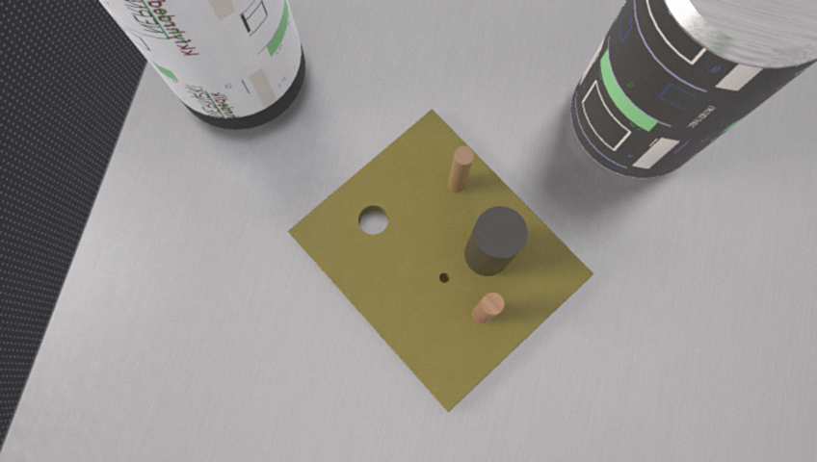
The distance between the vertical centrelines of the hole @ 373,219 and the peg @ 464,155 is 1.7 inches.
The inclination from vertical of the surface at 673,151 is 0°.
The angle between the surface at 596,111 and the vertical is 0°.
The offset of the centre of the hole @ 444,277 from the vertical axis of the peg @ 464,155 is 1.8 inches.
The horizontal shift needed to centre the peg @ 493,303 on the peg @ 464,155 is 2.4 inches.
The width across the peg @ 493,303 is 0.3 inches.
